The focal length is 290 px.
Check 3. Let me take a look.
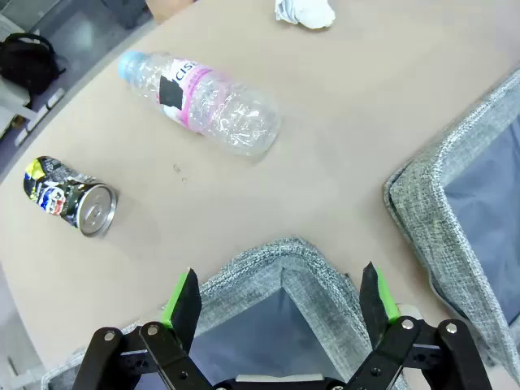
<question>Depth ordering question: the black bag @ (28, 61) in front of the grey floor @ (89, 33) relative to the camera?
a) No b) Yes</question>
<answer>b</answer>
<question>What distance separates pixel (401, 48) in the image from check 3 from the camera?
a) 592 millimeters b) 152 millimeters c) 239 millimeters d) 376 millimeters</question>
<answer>c</answer>
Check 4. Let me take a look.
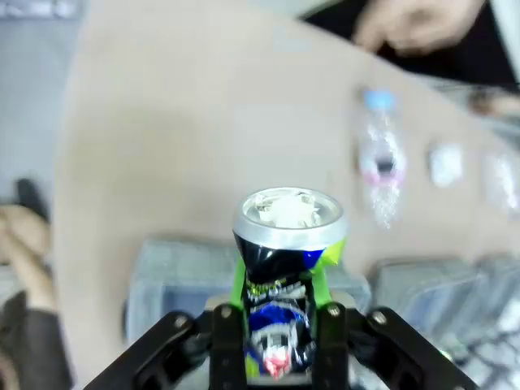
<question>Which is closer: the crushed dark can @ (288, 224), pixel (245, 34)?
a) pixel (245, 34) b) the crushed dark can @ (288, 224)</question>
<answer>b</answer>
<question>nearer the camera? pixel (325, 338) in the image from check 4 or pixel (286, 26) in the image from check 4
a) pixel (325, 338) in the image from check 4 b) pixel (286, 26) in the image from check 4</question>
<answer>a</answer>
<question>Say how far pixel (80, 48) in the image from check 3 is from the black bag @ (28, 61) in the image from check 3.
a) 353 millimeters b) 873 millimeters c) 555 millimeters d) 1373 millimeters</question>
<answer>a</answer>
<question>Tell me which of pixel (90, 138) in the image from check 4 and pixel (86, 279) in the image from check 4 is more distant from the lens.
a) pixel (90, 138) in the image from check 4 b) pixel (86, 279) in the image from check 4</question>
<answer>b</answer>
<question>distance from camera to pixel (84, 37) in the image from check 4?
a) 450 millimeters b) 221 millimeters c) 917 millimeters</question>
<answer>b</answer>
